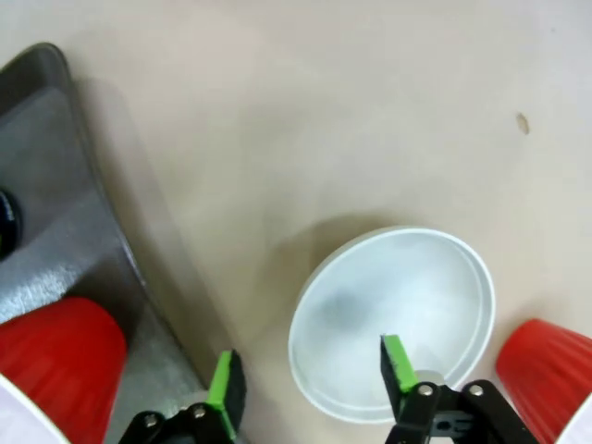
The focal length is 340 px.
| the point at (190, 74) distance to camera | 6.3 in |
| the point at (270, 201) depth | 7.1 in |
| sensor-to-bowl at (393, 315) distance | 7.5 in |
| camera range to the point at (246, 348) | 7.5 in |
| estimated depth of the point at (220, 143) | 6.7 in |
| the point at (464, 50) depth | 7.3 in |
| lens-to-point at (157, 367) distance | 7.0 in |
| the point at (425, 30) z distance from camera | 7.0 in |
